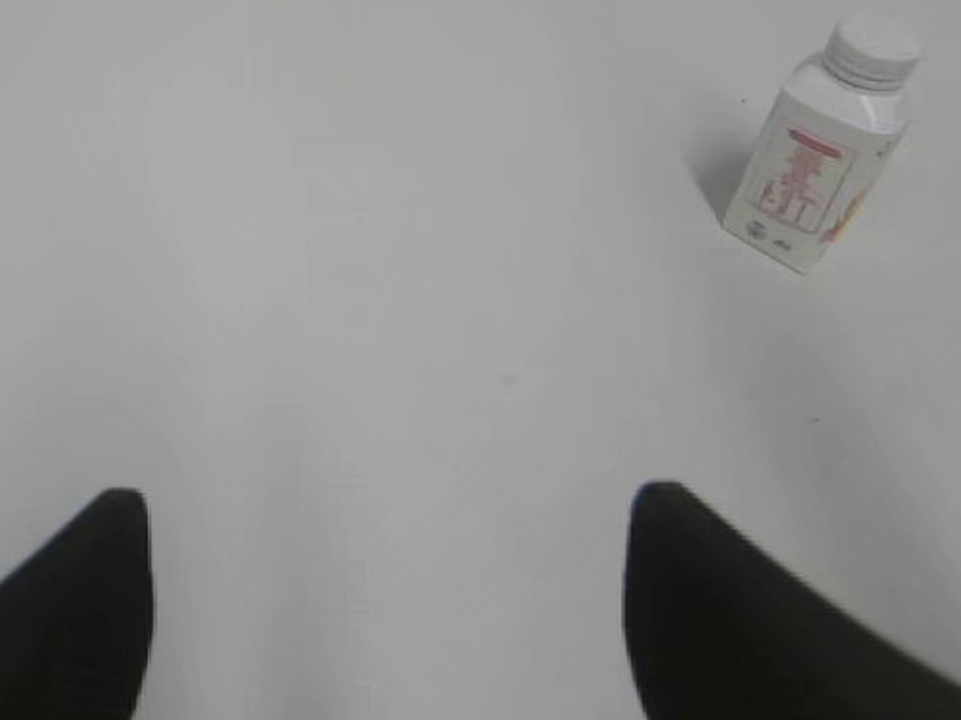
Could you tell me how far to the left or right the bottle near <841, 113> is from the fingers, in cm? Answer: right: 19.7
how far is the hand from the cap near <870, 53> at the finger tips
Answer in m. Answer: 0.370
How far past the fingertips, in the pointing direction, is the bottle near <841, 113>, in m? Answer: 0.310
